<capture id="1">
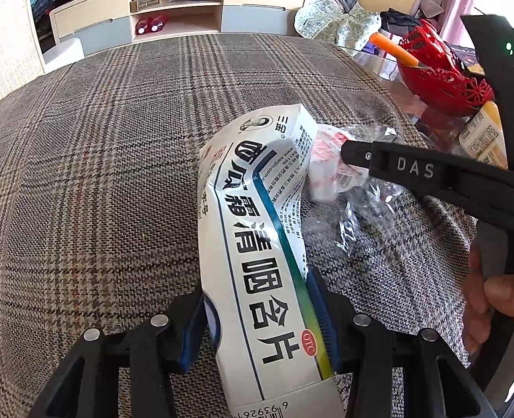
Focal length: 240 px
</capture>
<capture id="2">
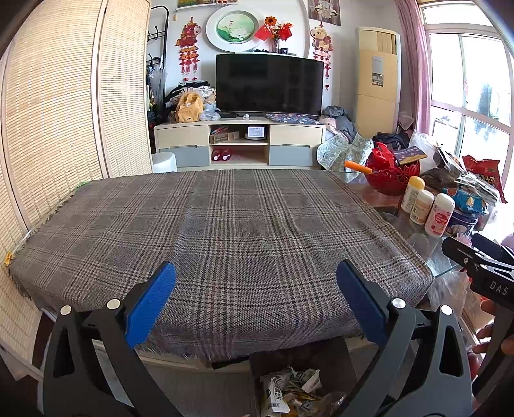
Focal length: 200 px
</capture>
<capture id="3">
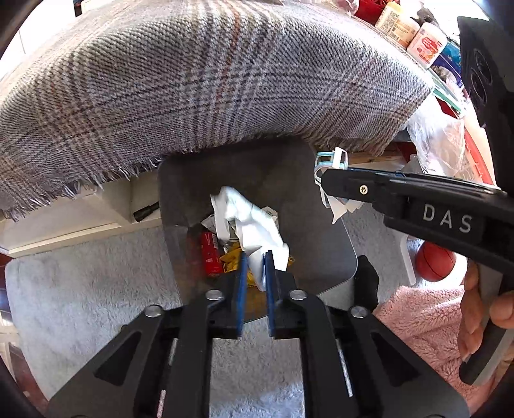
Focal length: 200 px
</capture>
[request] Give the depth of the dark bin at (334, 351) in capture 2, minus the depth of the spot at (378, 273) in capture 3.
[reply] -16.1 centimeters
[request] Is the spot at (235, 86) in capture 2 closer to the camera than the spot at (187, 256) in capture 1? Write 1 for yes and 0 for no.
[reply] 0
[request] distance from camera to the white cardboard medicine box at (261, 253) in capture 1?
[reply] 8.5 centimeters
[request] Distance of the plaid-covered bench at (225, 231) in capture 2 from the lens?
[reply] 37.0 centimeters
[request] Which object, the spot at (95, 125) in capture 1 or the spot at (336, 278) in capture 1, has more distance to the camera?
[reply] The spot at (95, 125) in capture 1
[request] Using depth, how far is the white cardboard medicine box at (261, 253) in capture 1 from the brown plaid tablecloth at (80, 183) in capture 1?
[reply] 16.1 centimeters
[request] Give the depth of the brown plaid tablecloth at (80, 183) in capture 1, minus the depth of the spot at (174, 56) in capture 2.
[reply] -136.1 centimeters
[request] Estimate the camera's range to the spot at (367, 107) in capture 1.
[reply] 25.1 centimeters
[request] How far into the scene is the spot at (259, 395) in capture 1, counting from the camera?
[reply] 6.2 centimeters
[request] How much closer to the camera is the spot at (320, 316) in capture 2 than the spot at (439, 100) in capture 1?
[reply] 6.0 centimeters
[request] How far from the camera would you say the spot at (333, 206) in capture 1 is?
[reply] 16.9 centimeters
